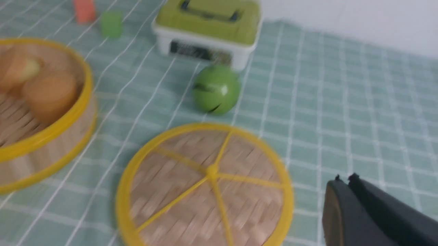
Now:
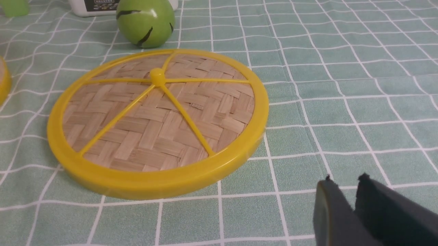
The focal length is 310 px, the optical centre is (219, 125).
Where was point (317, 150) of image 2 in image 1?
out of view
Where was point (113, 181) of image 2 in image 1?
out of view
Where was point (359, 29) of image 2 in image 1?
[396, 144]
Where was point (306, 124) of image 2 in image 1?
[317, 242]
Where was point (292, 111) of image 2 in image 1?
[310, 224]
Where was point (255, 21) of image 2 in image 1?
[306, 104]
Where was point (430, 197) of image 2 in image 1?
out of view
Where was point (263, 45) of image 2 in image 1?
[305, 138]
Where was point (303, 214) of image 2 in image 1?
out of view
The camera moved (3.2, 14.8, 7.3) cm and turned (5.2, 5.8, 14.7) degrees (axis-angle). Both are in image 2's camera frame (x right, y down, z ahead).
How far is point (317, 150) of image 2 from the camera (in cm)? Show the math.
Same point in image 1: out of view, so can't triangulate
Depth by eye ≈ 28.8 cm
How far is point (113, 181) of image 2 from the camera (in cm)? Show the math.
Same point in image 1: out of view, so can't triangulate
Depth by eye ≈ 24.2 cm
